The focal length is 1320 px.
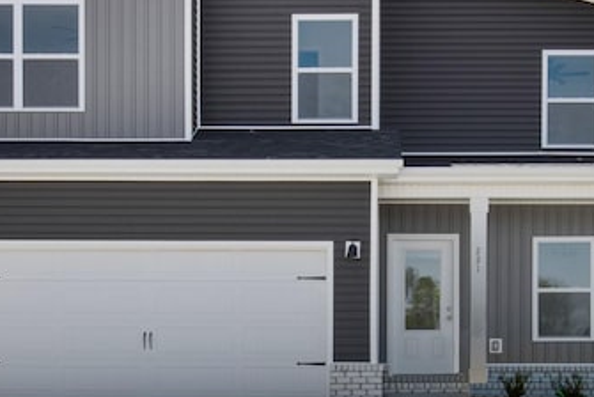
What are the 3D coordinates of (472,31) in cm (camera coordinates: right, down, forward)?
(257, -246, 1935)

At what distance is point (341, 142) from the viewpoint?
1713cm

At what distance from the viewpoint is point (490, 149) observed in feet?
62.9

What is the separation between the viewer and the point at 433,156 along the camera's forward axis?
61.8 ft

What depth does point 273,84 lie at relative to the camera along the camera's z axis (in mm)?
18310

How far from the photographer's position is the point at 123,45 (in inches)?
681

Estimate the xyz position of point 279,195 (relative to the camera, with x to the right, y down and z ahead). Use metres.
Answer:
(-0.22, -0.03, 16.33)

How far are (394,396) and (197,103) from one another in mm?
4754

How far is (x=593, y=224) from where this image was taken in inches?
712

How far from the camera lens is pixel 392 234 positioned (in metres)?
18.3

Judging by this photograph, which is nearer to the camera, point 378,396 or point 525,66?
point 378,396

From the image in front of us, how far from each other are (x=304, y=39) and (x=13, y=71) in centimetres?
398

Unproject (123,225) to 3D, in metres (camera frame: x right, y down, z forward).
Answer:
(-2.16, 0.34, 16.41)

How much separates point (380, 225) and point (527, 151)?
8.36 ft

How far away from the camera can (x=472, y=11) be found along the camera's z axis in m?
19.3

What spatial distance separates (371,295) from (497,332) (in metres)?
2.66

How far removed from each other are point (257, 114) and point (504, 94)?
370 centimetres

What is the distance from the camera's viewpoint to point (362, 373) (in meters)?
16.2

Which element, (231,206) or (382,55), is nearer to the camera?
(231,206)

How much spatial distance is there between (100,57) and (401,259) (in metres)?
4.97

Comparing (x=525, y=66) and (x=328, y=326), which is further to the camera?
(x=525, y=66)
